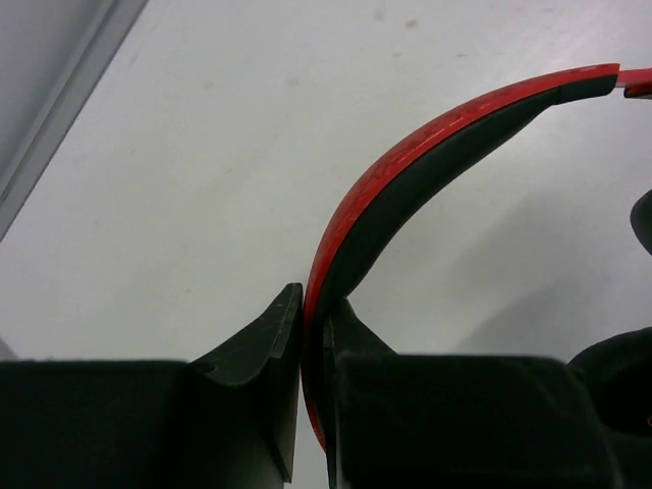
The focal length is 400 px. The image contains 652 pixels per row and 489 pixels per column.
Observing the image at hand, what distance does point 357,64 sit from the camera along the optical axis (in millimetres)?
330

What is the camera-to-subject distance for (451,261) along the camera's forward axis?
335 mm

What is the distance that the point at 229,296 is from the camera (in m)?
0.395

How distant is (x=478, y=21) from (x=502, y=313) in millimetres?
232

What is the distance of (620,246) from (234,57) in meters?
0.356

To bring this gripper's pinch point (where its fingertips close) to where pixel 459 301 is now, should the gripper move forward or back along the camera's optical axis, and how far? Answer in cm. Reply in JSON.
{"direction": "forward", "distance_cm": 18.9}

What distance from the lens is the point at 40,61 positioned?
0.417m

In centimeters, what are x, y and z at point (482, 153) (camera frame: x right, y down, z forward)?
(4.1, -2.6, 10.5)

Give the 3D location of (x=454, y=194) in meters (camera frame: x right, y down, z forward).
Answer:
(0.103, -0.046, 0.326)

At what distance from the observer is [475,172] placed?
1.048 ft

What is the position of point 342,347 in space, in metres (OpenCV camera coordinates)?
(0.003, 0.021, 0.087)

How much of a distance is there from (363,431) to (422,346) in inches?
13.38

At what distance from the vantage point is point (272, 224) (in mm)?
372

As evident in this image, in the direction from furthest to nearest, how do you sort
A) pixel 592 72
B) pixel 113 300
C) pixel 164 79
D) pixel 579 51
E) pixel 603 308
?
pixel 113 300 → pixel 164 79 → pixel 603 308 → pixel 579 51 → pixel 592 72

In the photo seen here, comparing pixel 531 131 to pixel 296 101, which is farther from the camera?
pixel 296 101

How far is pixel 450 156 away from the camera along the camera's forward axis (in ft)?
0.336

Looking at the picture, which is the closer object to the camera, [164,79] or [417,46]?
[417,46]

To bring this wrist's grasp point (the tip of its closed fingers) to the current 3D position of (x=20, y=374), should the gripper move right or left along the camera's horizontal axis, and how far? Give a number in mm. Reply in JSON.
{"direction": "left", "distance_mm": 21}

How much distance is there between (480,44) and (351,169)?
13.8cm

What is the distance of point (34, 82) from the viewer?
42.7 centimetres

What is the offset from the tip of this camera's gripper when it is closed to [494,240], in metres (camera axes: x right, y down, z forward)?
(0.141, -0.024, 0.174)

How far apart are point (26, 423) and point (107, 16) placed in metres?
0.490

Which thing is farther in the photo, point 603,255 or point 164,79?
point 164,79

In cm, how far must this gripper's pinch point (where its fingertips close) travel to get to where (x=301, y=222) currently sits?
21.9

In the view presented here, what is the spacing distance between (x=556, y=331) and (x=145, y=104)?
0.427 m

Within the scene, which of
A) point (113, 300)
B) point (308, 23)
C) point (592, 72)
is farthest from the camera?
point (113, 300)

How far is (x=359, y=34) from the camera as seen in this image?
1.069 ft
